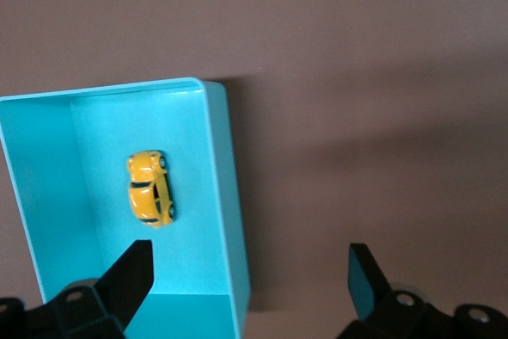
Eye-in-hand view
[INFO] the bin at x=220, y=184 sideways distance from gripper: 0.043 metres to the left
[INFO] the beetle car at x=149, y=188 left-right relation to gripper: left
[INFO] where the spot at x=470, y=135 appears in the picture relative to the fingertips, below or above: above
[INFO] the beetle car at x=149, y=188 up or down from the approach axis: down
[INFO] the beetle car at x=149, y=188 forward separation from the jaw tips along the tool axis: 0.255 metres
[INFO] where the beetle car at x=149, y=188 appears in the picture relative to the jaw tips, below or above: above
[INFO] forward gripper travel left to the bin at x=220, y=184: 0.174 metres
